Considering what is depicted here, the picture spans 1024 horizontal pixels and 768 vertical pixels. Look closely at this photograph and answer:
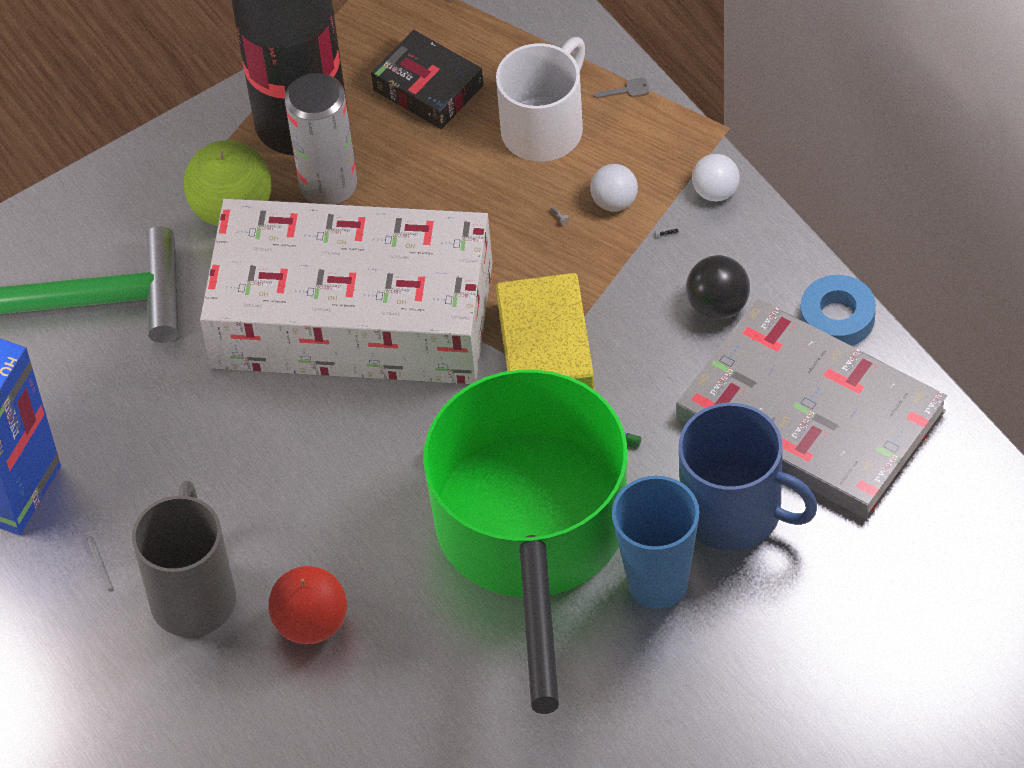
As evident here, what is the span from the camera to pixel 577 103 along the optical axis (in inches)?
124.19

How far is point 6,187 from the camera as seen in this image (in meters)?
4.01

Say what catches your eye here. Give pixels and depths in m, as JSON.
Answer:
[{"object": "key", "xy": [630, 89], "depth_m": 3.226}, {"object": "cup", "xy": [656, 538], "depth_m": 2.917}]

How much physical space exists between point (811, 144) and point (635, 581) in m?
0.93

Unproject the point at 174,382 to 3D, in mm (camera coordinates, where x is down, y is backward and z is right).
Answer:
(-1, -3071, -297)

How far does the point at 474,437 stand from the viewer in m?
2.99

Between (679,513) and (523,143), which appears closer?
(679,513)

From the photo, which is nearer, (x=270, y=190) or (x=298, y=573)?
(x=298, y=573)

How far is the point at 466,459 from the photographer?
3.00m

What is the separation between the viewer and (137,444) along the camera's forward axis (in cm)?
303.6

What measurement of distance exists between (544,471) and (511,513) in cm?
5.0

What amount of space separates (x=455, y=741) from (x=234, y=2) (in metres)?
0.69

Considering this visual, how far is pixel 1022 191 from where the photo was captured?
3313 mm

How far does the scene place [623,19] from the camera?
410.2 centimetres

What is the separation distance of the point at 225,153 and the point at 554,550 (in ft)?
1.69

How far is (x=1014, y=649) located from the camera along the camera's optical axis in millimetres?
2876

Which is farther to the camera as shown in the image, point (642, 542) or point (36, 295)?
point (36, 295)

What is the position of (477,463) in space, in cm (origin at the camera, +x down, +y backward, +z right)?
(6.8, -300.2, -3.0)
